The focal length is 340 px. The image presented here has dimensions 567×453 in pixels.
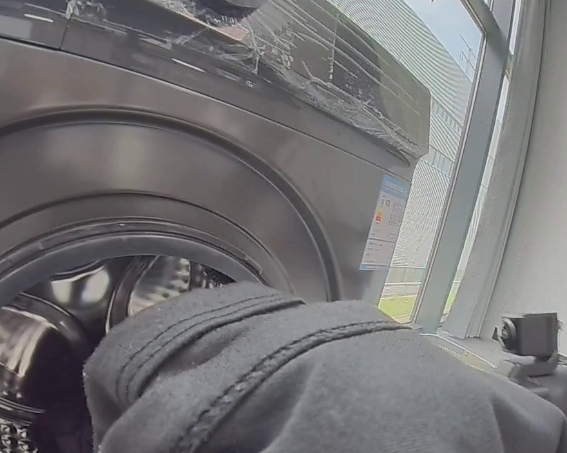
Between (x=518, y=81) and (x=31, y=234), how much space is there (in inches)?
101.27

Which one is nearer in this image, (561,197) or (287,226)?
(287,226)

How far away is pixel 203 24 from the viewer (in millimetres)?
192

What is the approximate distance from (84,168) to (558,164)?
8.342 feet

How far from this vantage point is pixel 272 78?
0.236 m

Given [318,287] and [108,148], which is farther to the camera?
[318,287]

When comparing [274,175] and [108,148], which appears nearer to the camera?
[108,148]

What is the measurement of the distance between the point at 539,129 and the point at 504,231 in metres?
0.789

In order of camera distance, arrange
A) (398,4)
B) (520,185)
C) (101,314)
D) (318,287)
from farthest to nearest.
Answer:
(520,185) > (398,4) > (101,314) > (318,287)

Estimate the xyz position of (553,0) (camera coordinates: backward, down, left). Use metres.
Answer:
(-1.794, -1.800, -1.962)

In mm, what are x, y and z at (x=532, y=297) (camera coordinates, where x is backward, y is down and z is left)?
(-1822, 446, -1640)

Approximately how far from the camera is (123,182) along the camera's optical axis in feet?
0.666

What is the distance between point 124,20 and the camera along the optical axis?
167mm

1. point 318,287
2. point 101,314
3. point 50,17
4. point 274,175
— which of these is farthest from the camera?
point 101,314

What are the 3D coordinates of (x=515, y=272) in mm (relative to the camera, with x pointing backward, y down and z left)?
(-1923, 287, -1553)

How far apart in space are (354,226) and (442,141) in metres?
1.641

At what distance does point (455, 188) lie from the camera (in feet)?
6.193

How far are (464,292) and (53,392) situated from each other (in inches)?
83.81

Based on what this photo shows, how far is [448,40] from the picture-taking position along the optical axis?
60.76 inches

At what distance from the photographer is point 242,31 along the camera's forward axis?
0.684 ft

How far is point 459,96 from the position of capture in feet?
5.682

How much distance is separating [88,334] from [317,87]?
472mm

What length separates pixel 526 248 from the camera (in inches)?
74.48
